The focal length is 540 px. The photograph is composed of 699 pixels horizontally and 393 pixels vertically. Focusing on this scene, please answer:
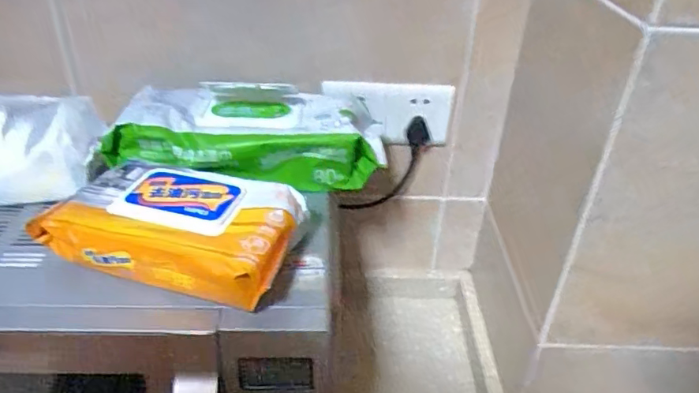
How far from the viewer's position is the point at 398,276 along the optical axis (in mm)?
861

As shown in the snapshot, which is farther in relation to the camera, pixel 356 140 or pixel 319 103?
pixel 319 103

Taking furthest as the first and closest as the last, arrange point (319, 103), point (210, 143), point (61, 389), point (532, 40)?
point (532, 40) → point (319, 103) → point (210, 143) → point (61, 389)

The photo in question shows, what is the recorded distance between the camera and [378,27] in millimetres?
687

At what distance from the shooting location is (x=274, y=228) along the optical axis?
0.463 m

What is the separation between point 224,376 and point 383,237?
1.335ft

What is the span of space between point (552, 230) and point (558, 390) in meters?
0.265

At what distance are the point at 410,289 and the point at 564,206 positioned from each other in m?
0.267

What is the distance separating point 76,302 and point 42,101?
223mm

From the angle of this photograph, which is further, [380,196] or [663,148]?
[380,196]

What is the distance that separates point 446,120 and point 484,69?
81 mm

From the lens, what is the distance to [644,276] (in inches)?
21.03

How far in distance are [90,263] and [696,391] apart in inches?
25.56

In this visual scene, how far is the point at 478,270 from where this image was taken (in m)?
0.870

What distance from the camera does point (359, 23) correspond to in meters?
0.678

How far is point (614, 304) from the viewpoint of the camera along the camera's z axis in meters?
0.549

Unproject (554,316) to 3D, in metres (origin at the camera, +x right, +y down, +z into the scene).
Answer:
(0.208, 0.122, 0.554)

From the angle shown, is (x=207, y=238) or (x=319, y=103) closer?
(x=207, y=238)

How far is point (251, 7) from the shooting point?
0.664 meters

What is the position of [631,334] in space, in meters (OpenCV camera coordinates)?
(0.297, 0.146, 0.573)

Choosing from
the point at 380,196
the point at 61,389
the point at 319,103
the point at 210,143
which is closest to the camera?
the point at 61,389

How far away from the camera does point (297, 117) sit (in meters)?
0.583

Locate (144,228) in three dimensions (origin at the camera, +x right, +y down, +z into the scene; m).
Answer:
(-0.170, 0.027, 0.453)
